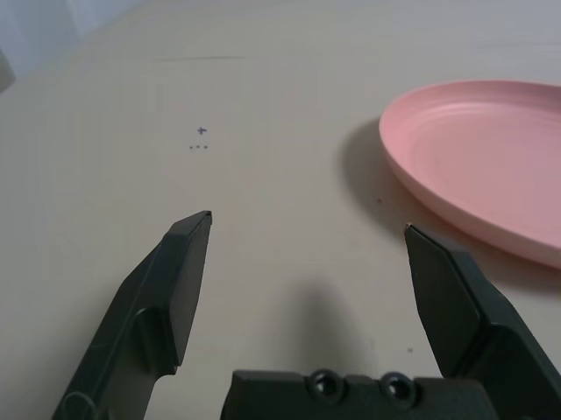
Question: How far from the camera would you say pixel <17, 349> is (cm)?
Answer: 15.5 cm

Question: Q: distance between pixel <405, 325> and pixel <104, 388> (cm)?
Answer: 12.7 cm

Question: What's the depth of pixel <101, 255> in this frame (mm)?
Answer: 193 mm

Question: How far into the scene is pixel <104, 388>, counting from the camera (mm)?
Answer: 62 mm

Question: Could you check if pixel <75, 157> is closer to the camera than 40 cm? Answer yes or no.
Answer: yes

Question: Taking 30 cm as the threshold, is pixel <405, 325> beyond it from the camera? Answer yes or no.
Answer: no

